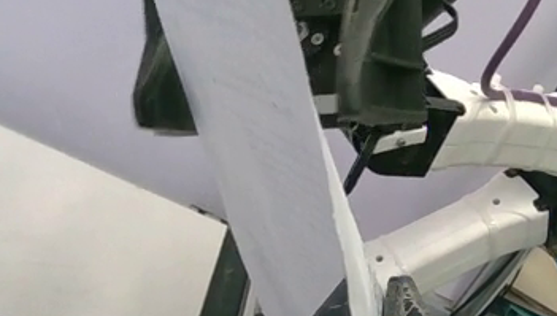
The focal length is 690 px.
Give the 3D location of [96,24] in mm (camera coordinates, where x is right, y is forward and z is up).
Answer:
(-198, 830, 147)

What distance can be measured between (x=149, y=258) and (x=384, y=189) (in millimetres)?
309

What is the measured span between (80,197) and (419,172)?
44.2cm

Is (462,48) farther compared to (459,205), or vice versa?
(462,48)

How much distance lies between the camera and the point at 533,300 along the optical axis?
0.98 meters

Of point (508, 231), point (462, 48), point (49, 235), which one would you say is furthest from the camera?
point (462, 48)

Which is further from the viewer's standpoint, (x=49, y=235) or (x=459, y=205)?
(x=49, y=235)

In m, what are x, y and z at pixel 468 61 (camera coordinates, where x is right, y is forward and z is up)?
(0.225, 0.796, 0.115)

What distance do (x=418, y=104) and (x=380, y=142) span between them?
12.4 centimetres

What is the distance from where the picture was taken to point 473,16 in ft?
2.54

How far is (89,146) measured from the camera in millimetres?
895

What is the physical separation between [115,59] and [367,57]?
630 millimetres

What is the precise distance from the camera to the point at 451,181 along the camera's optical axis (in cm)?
86.5

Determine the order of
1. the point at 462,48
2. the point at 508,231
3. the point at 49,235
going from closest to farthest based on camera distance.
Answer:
the point at 508,231, the point at 49,235, the point at 462,48

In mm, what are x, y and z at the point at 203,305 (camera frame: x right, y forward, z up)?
(-74, 717, -151)

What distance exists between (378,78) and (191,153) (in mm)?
627

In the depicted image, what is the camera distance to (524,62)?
0.83 meters

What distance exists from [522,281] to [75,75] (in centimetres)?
69.2

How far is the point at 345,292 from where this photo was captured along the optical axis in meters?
0.12

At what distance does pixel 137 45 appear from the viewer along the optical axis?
834 mm

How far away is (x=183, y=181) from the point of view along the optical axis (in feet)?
2.95

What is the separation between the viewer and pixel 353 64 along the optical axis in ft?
0.81
